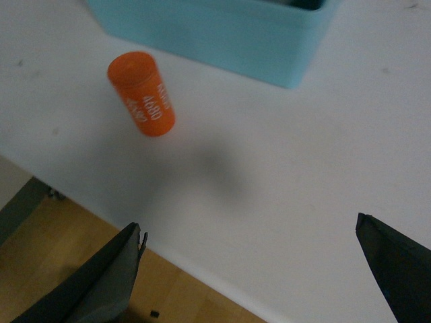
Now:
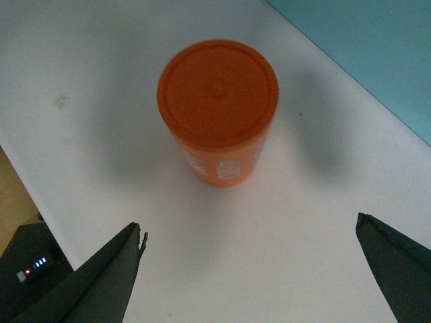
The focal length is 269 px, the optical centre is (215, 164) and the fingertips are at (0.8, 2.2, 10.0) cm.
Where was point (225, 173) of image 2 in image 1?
[152, 111]
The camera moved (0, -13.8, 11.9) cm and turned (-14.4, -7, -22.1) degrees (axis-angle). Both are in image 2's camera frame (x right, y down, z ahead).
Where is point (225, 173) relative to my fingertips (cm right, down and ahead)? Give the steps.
Same point in image 1: (152, 111)
Lens distortion: small
Without the rotation = (152, 111) rotated by (14.4, 7, 22.1) degrees = (221, 23)
Disparity in y = 23 - 173 = -150 px
Pixels from centre = 23 - 164 = -141 px
Depth = (focal length × move down - pixels from centre × move ahead) / disparity = (269 × (-13.8) - (-141) × 11.9) / (-150) = (-3712.2 - (-1677.9)) / (-150) = -2034.3 / (-150) = 13.6 cm
Right of the camera = (x - centre x) × depth / focal length = (225 - 215) × 13.6 / 269 = 0.5 cm
Down from the camera = (y - centre y) × depth / focal length = (173 - 164) × 13.6 / 269 = 0.5 cm
From the fingertips = (right, down, depth) - fingertips = (0.5, 0.5, 13.6) - (0.8, 2.2, 10.0) = (-0.3, -1.7, 3.6) cm
Between the fingers? no
